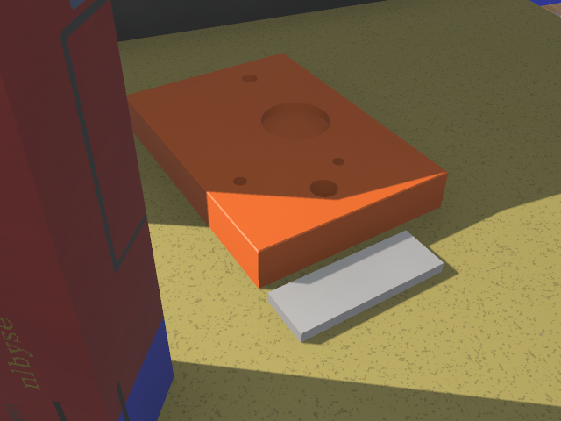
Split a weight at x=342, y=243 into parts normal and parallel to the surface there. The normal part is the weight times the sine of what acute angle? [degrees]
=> 0 deg
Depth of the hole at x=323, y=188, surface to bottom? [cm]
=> 0.8 cm
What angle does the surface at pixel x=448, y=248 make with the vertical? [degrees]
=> 90 deg
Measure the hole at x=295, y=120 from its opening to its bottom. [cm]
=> 0.5 cm
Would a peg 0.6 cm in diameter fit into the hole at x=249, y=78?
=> Yes
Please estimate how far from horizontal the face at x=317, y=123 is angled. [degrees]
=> 0 deg
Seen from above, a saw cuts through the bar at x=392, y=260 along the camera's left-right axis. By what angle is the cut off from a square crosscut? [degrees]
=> 58 deg
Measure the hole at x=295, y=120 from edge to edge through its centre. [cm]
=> 3.4 cm
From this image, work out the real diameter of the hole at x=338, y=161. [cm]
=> 0.6 cm
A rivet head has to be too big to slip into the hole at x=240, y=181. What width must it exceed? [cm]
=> 0.6 cm
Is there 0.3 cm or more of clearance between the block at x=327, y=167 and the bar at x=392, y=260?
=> Yes
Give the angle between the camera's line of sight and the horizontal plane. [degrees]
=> 40 deg
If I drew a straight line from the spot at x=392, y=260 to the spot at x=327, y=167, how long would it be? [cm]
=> 5.1 cm
